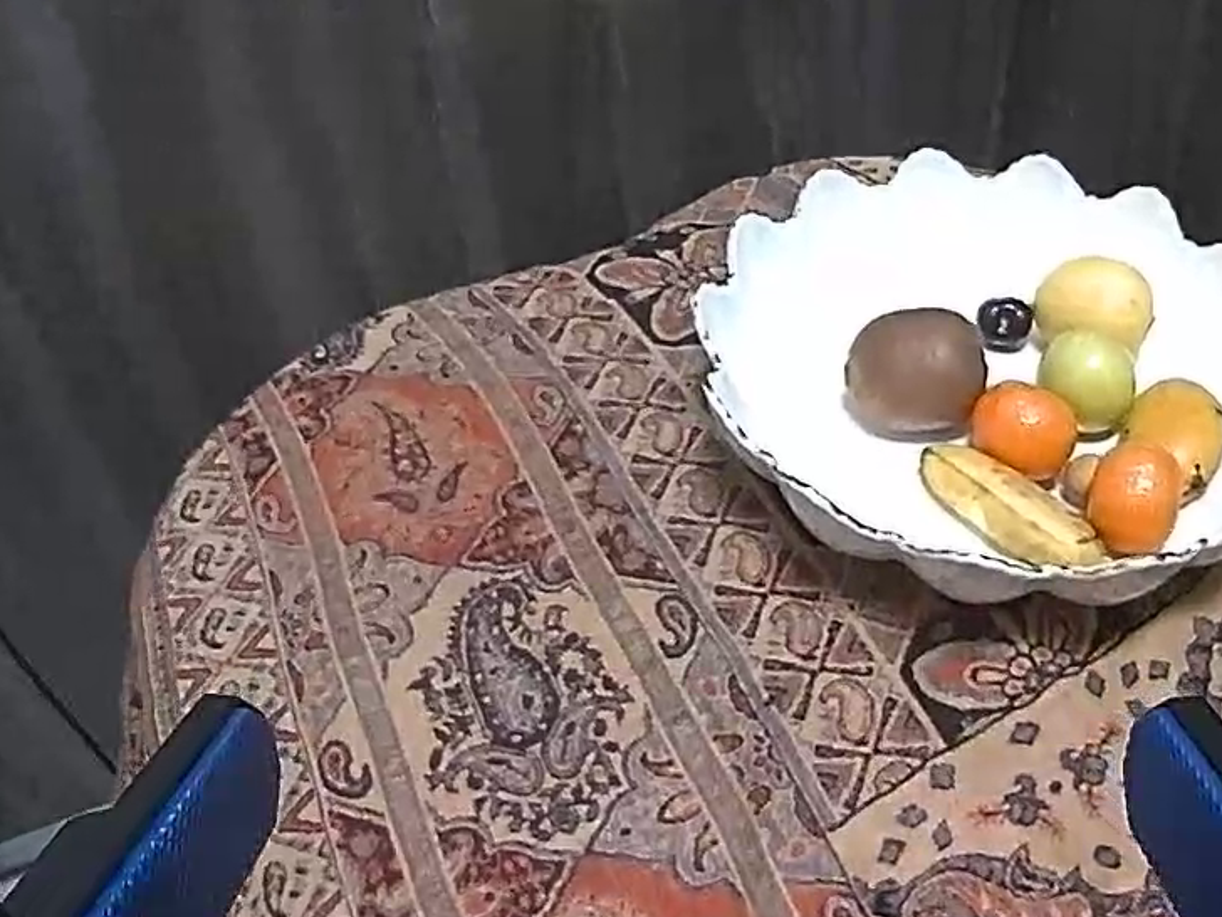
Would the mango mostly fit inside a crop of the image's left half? No.
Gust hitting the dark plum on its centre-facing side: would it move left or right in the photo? Right.
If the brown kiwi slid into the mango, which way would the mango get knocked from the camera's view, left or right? Right.
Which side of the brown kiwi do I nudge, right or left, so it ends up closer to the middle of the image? Right.
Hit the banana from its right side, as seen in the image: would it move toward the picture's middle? Yes.
